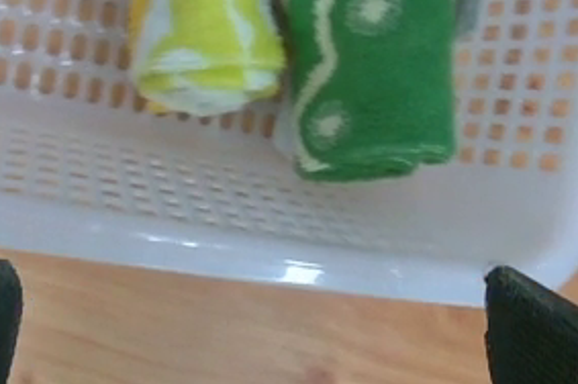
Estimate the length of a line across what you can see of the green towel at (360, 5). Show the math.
Real span ≈ 6.5 cm
Edge pixels: (282, 5), (454, 5)
Span in the image = 454 - 282 = 172 px
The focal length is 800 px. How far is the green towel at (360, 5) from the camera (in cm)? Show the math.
Distance from the camera = focal length * real span / span in the image = 800 * 6.5 / 172 = 30.2 cm
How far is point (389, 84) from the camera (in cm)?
28.2
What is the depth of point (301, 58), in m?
0.31
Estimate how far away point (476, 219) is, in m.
0.30
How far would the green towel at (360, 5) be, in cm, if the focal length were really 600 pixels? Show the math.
Distance from the camera = focal length * real span / span in the image = 600 * 6.5 / 172 = 22.7 cm
